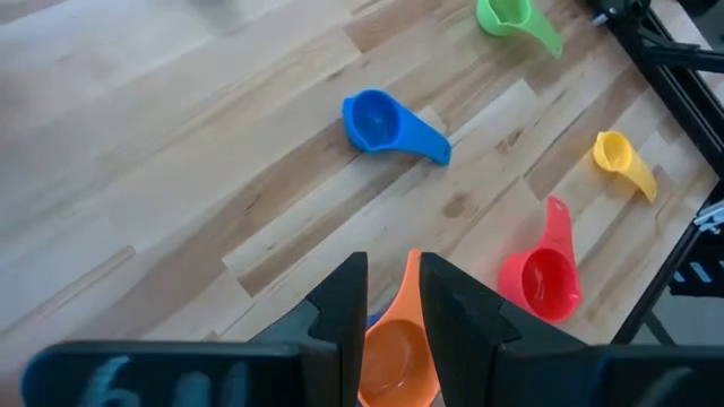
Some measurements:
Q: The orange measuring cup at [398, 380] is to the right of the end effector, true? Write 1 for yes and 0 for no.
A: 1
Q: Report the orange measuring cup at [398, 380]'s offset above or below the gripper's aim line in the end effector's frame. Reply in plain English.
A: The up/down offset of the orange measuring cup at [398, 380] from the tool axis, in gripper coordinates, is 8.2 in down.
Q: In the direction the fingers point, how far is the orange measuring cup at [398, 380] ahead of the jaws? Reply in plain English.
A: The approach depth from the fingertips to the orange measuring cup at [398, 380] is about 6.4 in.
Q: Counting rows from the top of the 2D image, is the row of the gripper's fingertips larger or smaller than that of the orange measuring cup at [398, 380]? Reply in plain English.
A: The row number is smaller for the gripper's fingertips.
